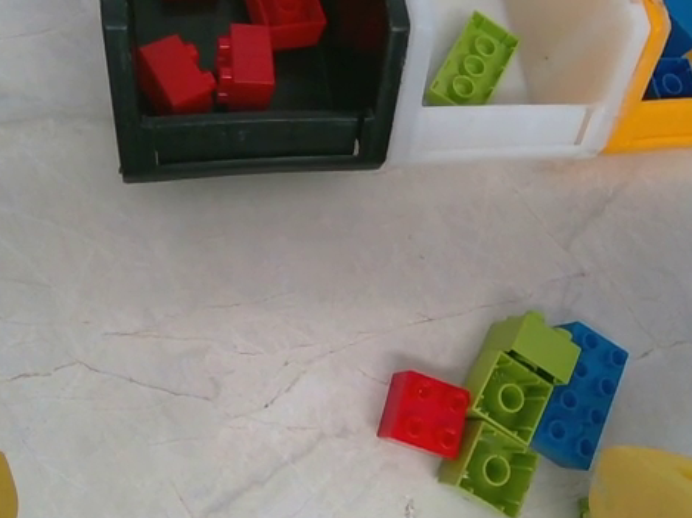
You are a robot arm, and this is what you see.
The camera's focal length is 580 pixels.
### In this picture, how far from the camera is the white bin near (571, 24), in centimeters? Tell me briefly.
Estimated at 31.3 centimeters.

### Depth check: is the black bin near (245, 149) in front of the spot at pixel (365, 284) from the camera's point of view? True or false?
true

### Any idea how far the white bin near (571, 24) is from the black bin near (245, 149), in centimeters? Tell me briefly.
Estimated: 18.9 centimeters.

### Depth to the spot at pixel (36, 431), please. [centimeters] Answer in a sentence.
I'd estimate 23.0 centimeters.

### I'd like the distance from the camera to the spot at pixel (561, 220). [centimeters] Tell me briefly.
Roughly 33.4 centimeters from the viewpoint.

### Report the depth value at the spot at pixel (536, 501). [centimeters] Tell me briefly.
Roughly 28.7 centimeters from the viewpoint.

